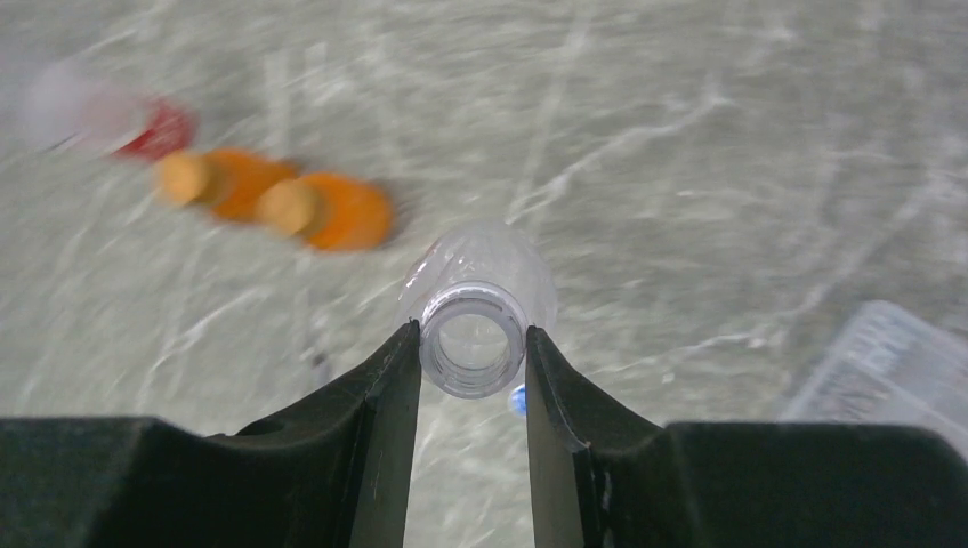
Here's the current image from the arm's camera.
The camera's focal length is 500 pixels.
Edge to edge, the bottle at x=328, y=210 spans 5.6 cm.
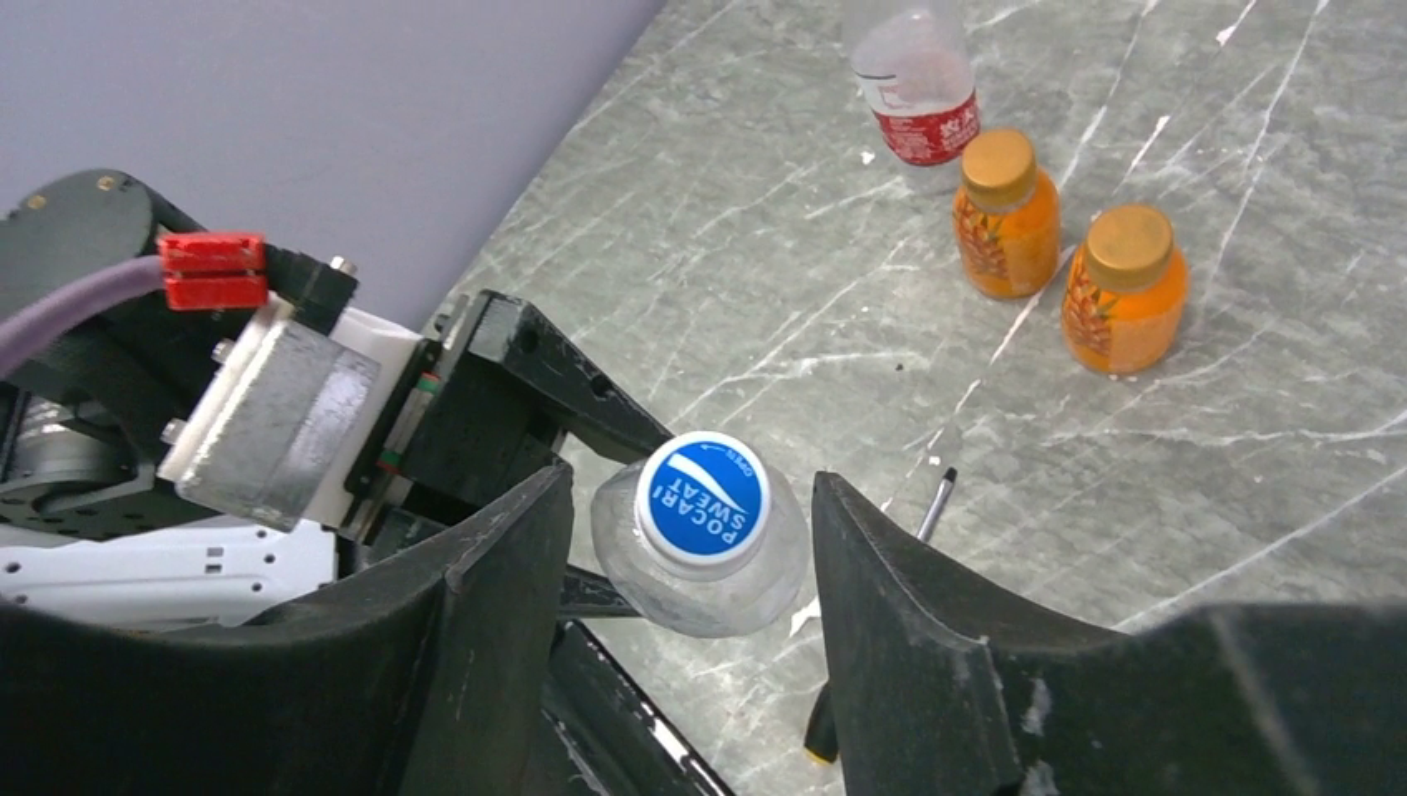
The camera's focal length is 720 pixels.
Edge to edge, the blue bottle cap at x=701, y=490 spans 2.8 cm.
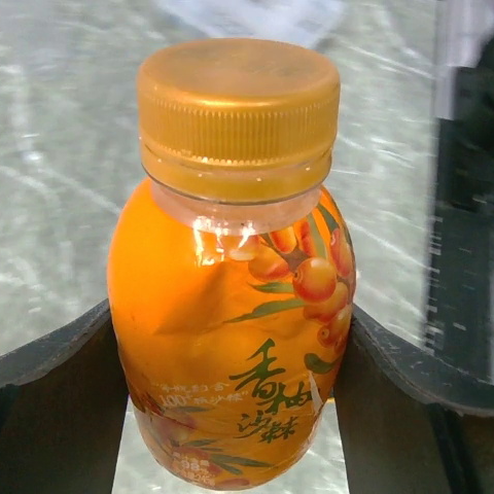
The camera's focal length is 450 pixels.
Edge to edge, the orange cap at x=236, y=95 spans 3.7 cm.
